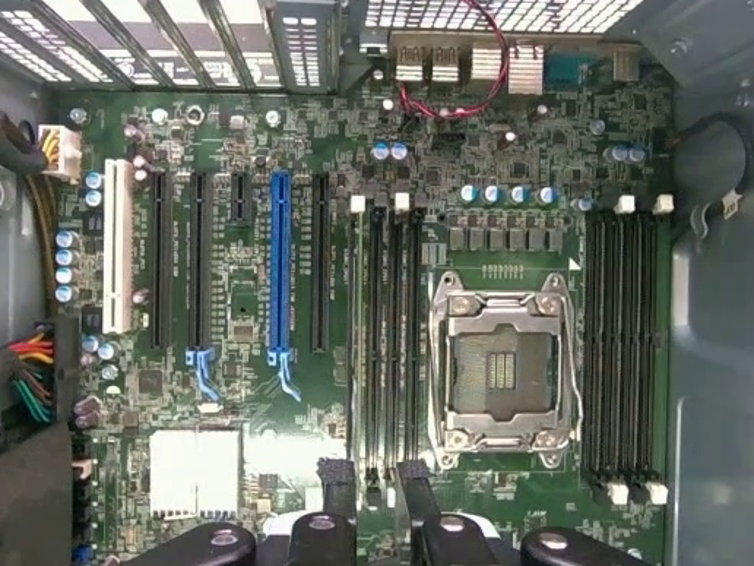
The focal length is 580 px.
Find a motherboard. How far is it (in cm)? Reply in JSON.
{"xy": [304, 280], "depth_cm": 30.3}
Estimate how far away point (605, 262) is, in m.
0.306
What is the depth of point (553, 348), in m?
0.305
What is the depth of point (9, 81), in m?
0.265
